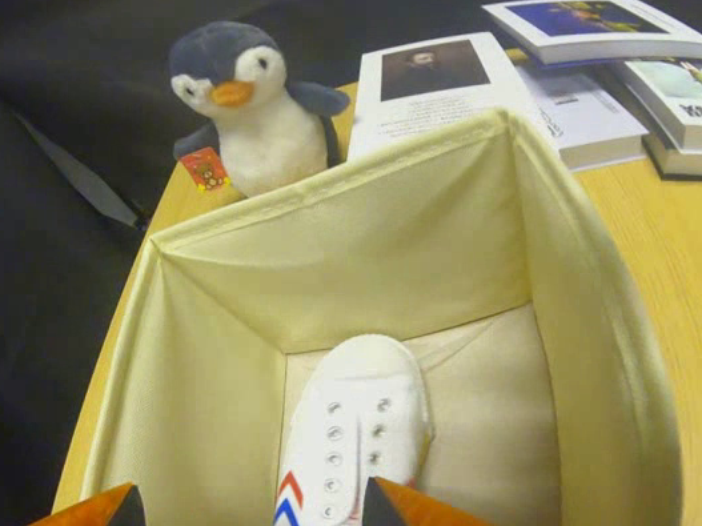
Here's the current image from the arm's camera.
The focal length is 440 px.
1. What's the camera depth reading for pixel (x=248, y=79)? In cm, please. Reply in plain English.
32.6 cm or so.
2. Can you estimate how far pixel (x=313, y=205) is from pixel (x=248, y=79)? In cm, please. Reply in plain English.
Close to 19.8 cm.
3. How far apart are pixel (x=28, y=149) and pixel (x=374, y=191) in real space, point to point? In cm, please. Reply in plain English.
It comes to 82.9 cm.
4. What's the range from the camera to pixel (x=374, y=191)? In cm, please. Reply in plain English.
It's 19.9 cm away.
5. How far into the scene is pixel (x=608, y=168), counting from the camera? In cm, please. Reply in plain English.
The depth is 33.4 cm.
